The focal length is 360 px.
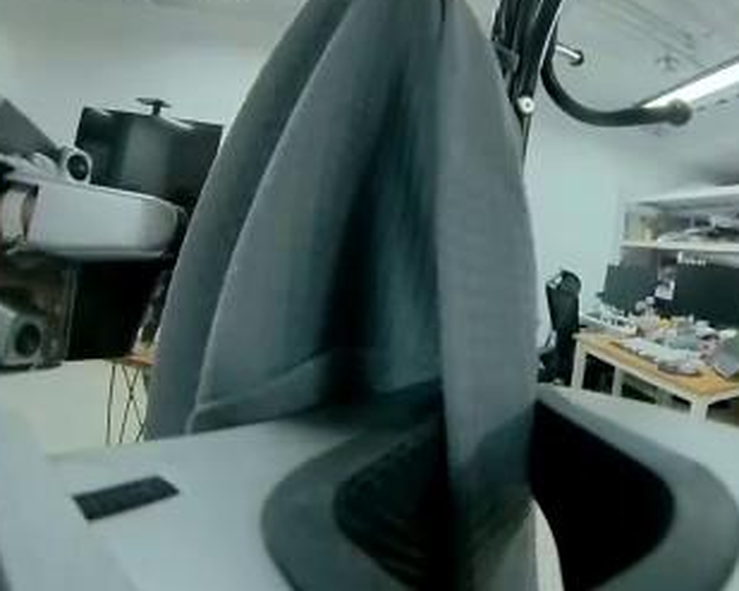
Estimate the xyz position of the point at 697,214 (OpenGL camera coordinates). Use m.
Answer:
(3.055, 0.640, -2.430)

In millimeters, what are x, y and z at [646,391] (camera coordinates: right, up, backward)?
(2154, -923, -2417)

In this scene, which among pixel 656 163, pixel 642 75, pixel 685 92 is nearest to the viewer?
pixel 685 92

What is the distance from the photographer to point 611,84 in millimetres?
2369

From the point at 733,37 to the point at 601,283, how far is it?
2.428 meters

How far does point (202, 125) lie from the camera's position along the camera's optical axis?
226.0 centimetres

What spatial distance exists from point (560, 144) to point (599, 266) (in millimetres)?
1237

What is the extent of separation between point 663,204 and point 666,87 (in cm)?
110.7

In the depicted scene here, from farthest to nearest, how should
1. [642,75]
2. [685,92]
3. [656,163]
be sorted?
[656,163] → [642,75] → [685,92]

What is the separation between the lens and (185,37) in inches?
106.29

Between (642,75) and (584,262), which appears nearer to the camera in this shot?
(642,75)

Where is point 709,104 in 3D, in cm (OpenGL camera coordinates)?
(298.6, 164.7, -196.5)

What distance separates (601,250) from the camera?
2.889 m

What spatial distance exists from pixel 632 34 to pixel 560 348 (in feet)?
7.826

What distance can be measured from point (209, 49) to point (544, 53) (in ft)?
11.502

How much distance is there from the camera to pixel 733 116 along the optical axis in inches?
69.82

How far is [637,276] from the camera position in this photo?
2299 millimetres

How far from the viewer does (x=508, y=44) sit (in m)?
0.184

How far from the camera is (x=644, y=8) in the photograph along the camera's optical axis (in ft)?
4.295

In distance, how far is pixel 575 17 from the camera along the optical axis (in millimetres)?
1677

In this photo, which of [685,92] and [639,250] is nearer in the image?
[685,92]

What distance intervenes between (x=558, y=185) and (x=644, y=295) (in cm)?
123.8
